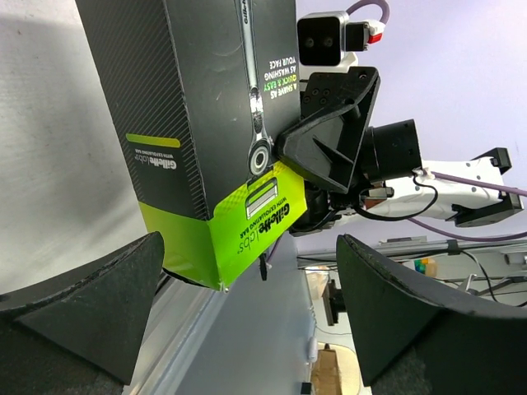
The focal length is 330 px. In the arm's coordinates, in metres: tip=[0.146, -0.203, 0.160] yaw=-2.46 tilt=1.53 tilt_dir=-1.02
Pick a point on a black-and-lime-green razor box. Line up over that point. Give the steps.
Black-and-lime-green razor box: pixel (198, 123)
Where the gripper would land: (208, 244)
Gap right in the image: about -0.045 m
Gap up in the image: about 0.032 m
Image right, in the arm's axes = (cos(yaw), sin(yaw)) = (cos(-2.46), sin(-2.46)) = (-0.777, -0.630)
Image up, in the arm's axes = (-sin(yaw), cos(yaw)) = (0.630, -0.777)
Move = gap right * image right + gap up * image up = -0.045 * (-0.777, -0.630) + 0.032 * (0.630, -0.777) = (0.055, 0.003) m
Target = tip + move = (0.146, -0.203) + (0.055, 0.003) = (0.201, -0.200) m
Distance to move = sqrt(0.055^2 + 0.003^2) = 0.055 m
Lined up already (within 0.02 m)? 0.055 >= 0.02, so no
